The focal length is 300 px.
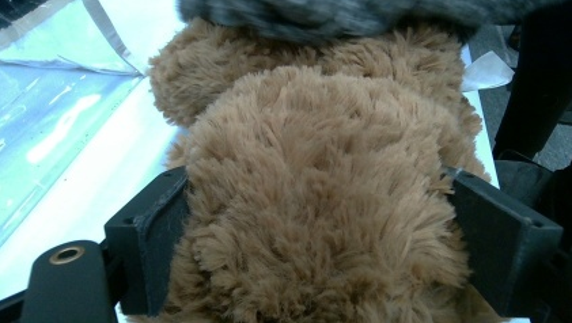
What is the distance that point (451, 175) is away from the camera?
0.274 feet

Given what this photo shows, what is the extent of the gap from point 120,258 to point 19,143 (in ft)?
0.869

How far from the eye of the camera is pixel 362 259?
0.234ft

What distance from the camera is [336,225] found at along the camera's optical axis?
0.242 feet

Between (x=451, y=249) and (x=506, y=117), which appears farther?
(x=506, y=117)

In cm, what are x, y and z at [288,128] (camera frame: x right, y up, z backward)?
(0.1, 1.0, -8.5)

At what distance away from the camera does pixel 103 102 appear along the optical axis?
0.893 ft

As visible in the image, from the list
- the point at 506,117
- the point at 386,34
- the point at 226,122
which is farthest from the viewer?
the point at 506,117

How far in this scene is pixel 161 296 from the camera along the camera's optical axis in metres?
0.072

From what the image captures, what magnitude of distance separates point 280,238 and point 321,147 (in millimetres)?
26

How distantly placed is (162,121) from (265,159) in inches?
7.99

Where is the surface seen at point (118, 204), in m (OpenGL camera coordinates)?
(-0.117, -0.030, -0.206)

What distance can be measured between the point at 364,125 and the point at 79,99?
0.295m

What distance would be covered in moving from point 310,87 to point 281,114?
13 mm

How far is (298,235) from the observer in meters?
0.073

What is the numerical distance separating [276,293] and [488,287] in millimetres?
52

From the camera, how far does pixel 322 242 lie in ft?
0.238

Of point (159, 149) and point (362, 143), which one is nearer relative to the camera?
point (362, 143)

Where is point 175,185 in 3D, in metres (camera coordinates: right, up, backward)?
(-0.030, -0.007, -0.081)

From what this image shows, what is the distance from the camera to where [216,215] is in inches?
3.18

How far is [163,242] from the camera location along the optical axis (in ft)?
0.238

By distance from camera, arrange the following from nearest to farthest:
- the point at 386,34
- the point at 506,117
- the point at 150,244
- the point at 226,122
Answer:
1. the point at 150,244
2. the point at 226,122
3. the point at 386,34
4. the point at 506,117
